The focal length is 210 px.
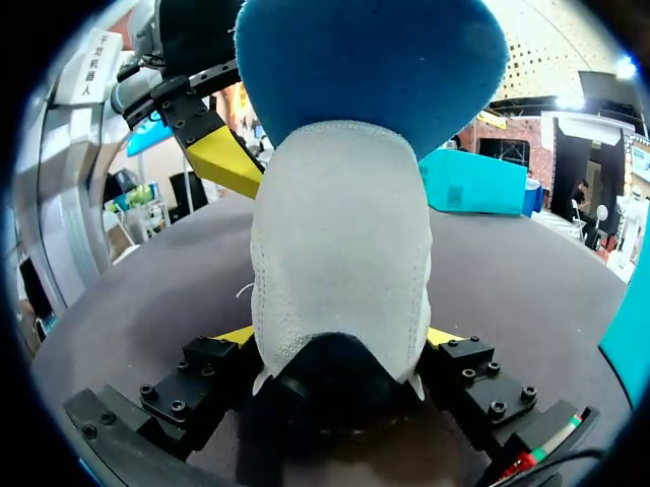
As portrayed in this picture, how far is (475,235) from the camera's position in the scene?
305mm

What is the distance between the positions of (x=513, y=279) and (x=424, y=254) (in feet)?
0.700

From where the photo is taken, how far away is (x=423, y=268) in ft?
0.218

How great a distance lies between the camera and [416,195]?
66 millimetres

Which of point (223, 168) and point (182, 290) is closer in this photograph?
point (223, 168)

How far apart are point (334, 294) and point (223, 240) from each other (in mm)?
304

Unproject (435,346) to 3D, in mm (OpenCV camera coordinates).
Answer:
(41, 42, 79)

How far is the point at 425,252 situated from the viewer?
0.219 feet

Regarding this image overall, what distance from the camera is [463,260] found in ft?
0.766

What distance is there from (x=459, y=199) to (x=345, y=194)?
1.500 feet

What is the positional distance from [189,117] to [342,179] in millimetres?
102

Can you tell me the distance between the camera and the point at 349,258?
0.198 feet

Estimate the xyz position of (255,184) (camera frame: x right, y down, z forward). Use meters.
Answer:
(-0.036, -0.028, 0.084)

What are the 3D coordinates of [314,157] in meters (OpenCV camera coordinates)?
(-0.008, -0.029, 0.063)

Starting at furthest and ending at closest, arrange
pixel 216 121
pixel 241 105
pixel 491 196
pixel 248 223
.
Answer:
1. pixel 241 105
2. pixel 491 196
3. pixel 248 223
4. pixel 216 121

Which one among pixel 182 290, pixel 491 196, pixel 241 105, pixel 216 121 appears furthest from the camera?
pixel 241 105

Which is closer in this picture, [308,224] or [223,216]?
[308,224]

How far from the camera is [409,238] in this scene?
64mm

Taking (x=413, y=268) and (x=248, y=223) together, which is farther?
(x=248, y=223)

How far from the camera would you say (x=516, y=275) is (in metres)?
0.192

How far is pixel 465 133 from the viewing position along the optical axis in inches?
186.28

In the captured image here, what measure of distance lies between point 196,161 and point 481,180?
1.723 feet

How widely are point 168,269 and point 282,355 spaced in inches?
10.44
